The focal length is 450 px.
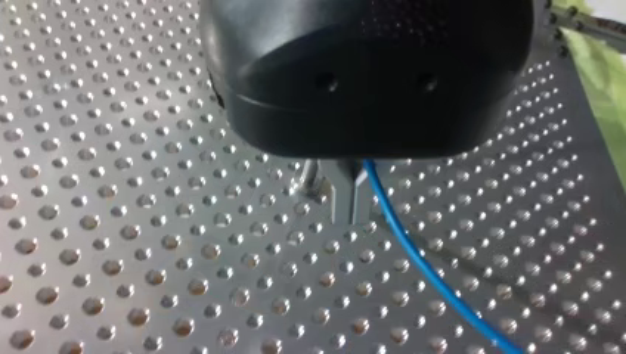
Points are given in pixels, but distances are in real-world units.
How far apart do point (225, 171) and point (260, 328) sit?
0.094 meters

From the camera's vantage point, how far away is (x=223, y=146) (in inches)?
10.61

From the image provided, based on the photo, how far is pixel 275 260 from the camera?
0.759ft

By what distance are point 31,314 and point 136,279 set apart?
43 millimetres

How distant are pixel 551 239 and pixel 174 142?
0.238 m

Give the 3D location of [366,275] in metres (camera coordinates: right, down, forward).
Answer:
(0.026, 0.045, 0.238)

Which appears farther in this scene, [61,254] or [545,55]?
[545,55]

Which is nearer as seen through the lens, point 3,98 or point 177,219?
point 177,219

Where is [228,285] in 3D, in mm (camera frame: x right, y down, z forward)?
(-44, 46, 218)

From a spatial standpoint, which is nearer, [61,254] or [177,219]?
[61,254]

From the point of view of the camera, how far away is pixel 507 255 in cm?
26.6

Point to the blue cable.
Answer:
[420, 258]

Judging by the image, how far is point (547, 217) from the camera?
29.2 cm

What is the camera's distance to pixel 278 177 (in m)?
0.266

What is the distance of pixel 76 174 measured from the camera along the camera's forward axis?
237mm

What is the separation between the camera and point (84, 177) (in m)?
0.236

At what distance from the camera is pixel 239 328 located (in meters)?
0.207

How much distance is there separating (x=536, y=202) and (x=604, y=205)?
5.5 cm
